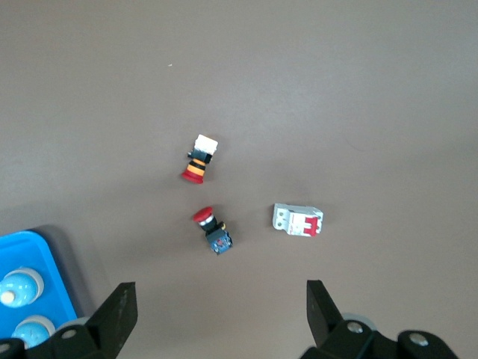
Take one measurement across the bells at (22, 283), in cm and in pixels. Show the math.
Real size: about 6.2 cm
Edge pixels: (22, 268), (22, 306)
Size in pixels = 306 - 268 = 38 px
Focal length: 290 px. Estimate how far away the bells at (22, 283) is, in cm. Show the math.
Depth = focal length * real size / size in pixels = 290 * 6.2 / 38 = 47.3 cm
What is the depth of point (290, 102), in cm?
49.0
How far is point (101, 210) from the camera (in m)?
0.501
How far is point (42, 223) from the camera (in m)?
0.499
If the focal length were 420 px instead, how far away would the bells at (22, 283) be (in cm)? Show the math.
Depth = focal length * real size / size in pixels = 420 * 6.2 / 38 = 68.5 cm
